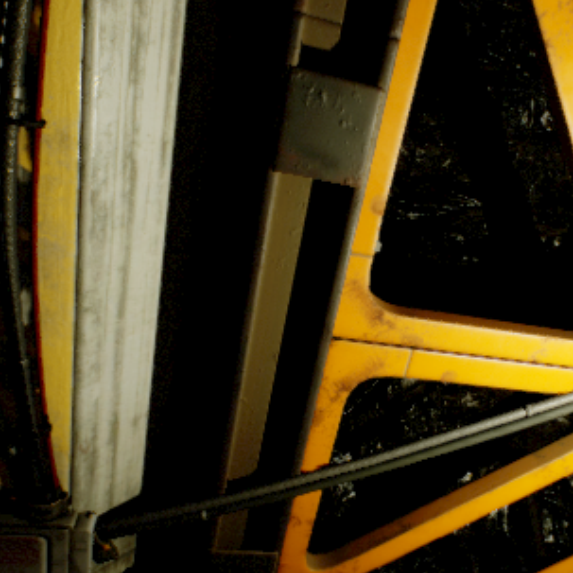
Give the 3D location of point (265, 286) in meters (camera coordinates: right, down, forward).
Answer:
(-0.09, 0.01, 3.40)

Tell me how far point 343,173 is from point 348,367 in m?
1.15

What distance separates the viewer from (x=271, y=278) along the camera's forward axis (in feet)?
11.1

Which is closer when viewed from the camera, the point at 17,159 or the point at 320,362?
the point at 17,159

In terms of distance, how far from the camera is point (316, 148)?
2.93 m

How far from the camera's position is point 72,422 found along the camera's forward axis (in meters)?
3.51

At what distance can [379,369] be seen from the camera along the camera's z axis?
3507mm

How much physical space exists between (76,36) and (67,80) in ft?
0.60

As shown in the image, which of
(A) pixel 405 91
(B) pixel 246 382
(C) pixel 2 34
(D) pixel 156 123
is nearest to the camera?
(C) pixel 2 34

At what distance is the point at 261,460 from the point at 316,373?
0.83 metres

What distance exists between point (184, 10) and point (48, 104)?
756mm

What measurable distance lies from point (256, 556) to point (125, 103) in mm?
2850

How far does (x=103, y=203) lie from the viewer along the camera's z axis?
3.09 metres

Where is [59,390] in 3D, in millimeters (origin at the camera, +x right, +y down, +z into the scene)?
(-1177, 571, 3427)

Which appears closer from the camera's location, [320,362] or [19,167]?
[19,167]

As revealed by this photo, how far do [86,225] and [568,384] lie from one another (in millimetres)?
2928

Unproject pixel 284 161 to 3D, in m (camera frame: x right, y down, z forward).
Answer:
(0.01, -0.58, 2.95)

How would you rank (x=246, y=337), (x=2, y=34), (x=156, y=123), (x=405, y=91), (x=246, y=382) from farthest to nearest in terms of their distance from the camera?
(x=246, y=382) > (x=246, y=337) > (x=156, y=123) > (x=405, y=91) > (x=2, y=34)

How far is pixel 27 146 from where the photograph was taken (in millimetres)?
2924

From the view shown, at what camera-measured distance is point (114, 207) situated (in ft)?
10.3

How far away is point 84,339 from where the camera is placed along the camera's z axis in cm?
331

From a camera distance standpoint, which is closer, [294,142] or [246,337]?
[294,142]

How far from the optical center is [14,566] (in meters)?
3.71
